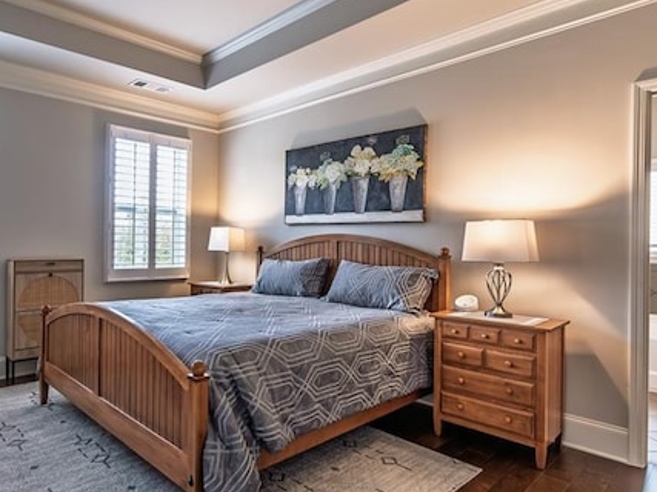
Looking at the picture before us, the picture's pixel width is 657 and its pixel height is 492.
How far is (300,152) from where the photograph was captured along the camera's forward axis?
15.2ft

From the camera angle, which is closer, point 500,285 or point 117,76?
point 500,285

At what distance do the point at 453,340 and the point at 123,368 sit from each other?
6.55ft

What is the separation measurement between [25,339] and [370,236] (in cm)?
315

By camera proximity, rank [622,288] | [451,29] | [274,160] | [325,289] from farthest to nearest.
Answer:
[274,160], [325,289], [451,29], [622,288]

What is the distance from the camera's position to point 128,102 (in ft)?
15.2

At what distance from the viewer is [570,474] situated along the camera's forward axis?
8.87 ft

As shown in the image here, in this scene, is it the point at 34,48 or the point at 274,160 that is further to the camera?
the point at 274,160

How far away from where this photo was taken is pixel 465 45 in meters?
3.57

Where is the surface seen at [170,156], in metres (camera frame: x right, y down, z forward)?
(-1.80, -1.02, 5.06)

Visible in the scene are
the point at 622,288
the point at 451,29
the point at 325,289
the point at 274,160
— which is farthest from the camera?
the point at 274,160

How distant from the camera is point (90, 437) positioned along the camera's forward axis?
2702mm

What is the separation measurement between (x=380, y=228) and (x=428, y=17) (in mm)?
1643

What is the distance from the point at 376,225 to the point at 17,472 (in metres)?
3.09

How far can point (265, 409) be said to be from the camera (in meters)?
2.04

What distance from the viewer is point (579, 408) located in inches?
121

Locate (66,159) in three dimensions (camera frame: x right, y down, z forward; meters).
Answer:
(-2.53, -0.84, 4.21)

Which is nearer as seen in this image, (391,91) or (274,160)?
(391,91)

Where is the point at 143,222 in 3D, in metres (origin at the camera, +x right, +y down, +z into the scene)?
(-2.01, -0.26, 4.81)

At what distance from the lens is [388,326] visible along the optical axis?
300 cm

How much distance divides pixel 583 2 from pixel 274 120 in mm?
2883

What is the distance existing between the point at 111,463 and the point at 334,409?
1265 millimetres

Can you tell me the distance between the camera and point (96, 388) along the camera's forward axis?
8.59 feet
